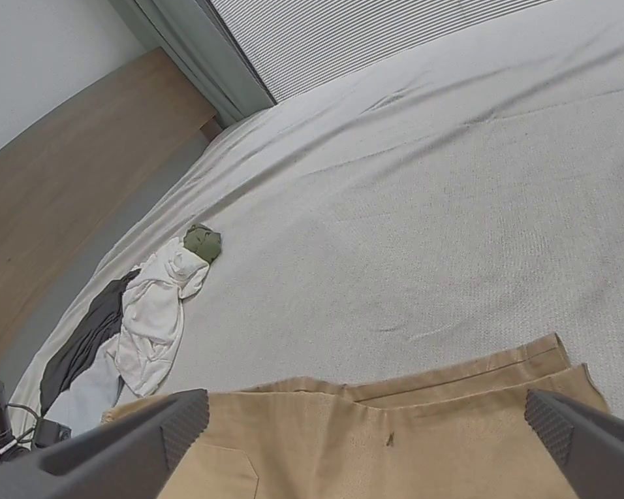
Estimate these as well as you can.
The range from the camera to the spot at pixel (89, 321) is 0.620 metres.
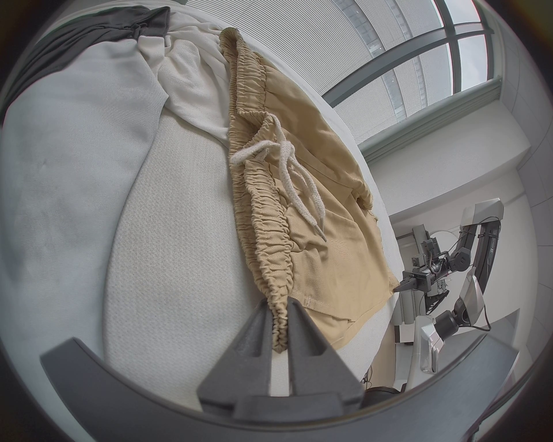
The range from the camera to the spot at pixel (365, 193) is 0.247 metres.
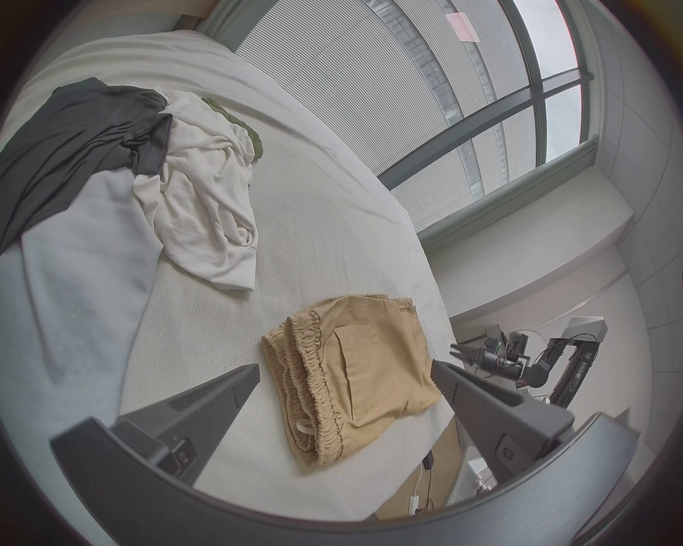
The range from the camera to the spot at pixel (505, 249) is 1.498 metres.
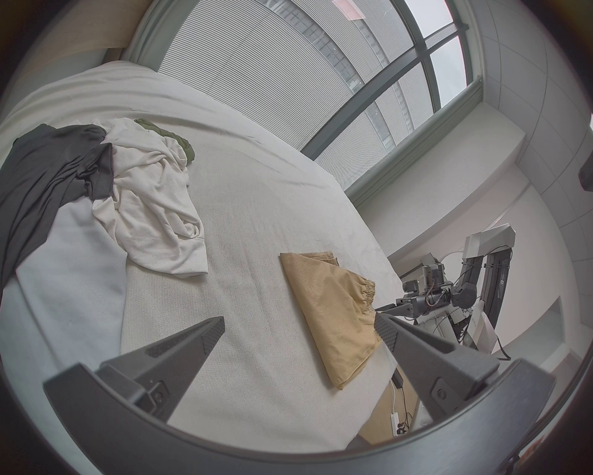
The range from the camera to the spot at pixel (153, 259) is 0.150 metres.
